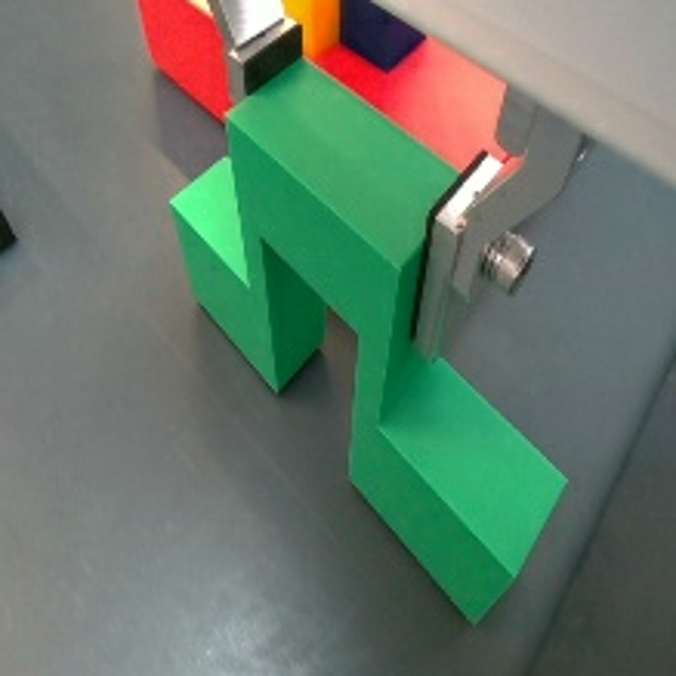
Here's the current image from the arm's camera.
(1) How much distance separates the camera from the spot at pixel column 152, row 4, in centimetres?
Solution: 27.8 centimetres
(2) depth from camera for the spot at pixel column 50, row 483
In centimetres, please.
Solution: 19.0 centimetres
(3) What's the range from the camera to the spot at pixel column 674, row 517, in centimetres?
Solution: 16.6 centimetres
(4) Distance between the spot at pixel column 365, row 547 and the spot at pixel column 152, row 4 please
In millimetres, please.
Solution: 256 millimetres
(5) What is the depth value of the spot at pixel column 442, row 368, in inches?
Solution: 6.6 inches
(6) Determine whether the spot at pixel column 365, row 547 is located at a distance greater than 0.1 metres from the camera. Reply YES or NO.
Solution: YES
